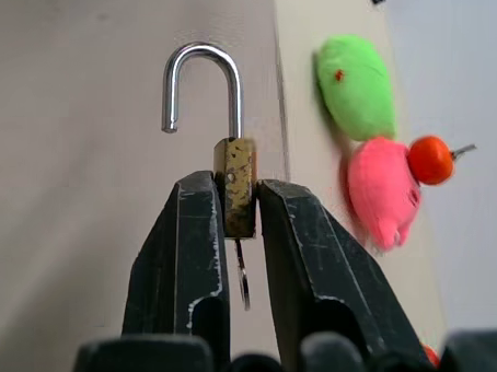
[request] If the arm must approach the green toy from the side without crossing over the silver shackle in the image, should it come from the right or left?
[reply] right
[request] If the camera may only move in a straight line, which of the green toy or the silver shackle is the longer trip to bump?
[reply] the green toy
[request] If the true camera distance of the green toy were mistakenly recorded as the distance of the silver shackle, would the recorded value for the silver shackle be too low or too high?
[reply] too high
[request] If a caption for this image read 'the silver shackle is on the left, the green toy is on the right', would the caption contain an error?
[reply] no
